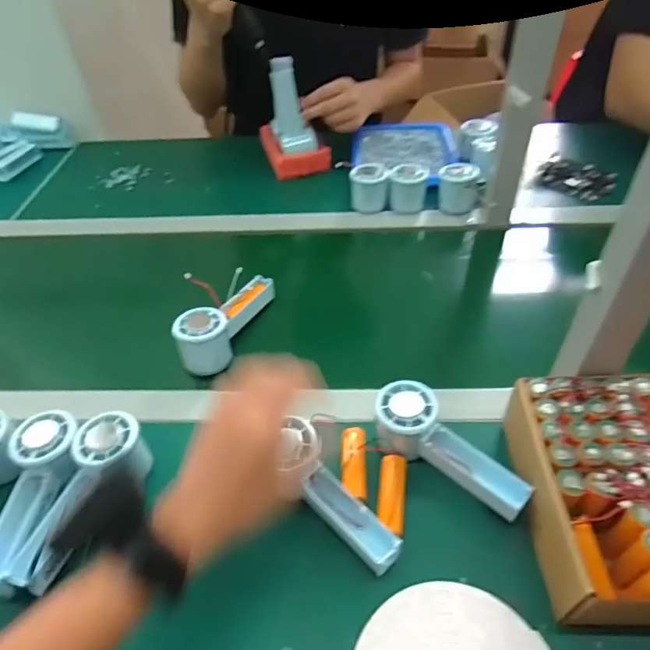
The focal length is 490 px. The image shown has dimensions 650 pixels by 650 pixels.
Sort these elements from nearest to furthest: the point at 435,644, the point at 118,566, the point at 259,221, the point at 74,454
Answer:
the point at 118,566
the point at 435,644
the point at 74,454
the point at 259,221

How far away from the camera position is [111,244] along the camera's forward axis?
2.784ft

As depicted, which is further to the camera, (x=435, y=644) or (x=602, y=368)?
(x=602, y=368)

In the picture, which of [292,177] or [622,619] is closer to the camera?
[622,619]

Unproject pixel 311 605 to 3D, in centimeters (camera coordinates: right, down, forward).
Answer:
(-1.1, 22.2, 38.9)

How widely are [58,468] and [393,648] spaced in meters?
0.32

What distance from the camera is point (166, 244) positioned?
3.030 feet

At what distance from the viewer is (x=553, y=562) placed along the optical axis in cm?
37.2

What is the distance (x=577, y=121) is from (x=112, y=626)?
3.799 ft

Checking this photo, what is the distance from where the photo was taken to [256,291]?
0.62 m

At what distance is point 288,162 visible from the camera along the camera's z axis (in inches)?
33.24

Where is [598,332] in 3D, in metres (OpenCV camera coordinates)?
(0.230, 0.006, 0.412)

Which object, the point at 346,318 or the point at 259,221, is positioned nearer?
the point at 259,221

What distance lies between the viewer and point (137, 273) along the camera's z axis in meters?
0.90

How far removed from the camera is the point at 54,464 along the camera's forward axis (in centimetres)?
44.7

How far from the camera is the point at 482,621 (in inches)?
14.02

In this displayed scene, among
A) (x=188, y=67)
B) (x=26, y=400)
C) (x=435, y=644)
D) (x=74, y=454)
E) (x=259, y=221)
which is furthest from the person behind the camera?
(x=188, y=67)

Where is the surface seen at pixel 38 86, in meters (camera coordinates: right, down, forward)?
(-0.763, -0.634, 1.308)

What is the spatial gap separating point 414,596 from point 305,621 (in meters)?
0.09

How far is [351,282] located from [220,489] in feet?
2.73

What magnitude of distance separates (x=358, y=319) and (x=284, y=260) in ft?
0.76

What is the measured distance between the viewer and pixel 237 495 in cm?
33.9

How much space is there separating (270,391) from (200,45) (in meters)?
0.67
